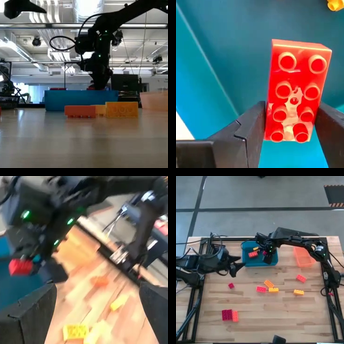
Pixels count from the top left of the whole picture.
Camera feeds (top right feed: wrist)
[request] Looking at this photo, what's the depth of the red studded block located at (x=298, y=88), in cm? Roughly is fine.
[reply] Roughly 9 centimetres.
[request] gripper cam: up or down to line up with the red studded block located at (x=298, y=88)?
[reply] Up.
